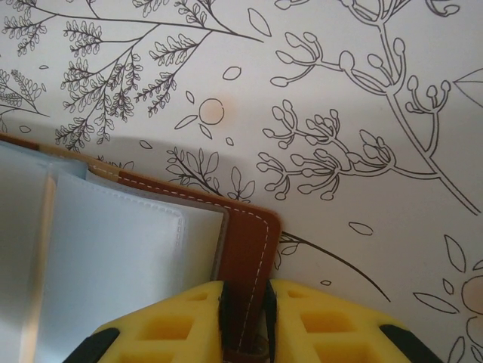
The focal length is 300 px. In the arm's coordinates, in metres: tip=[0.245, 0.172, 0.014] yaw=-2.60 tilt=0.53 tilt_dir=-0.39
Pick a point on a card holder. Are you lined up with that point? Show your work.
Card holder: at (245, 235)
Spot straight below the gripper: (247, 293)
Offset right in the picture ≈ 0.001 m
Offset up in the picture ≈ 0.018 m
Picture right, in the arm's axes = (cos(yaw), sin(yaw)) = (cos(-2.60), sin(-2.60)) = (-0.857, -0.516)
Picture up, in the arm's axes = (-sin(yaw), cos(yaw)) = (0.516, -0.857)
Move = offset right * picture right + offset up * picture up = 0.001 * (-0.857, -0.516) + 0.018 * (0.516, -0.857) = (0.008, -0.016) m
Goal = tip + move = (0.245, 0.172) + (0.008, -0.016) = (0.253, 0.156) m
Length of the move = sqrt(0.008^2 + (-0.016)^2) = 0.018 m
Lined up (within 0.02 m)? 0.018 < 0.02, so yes
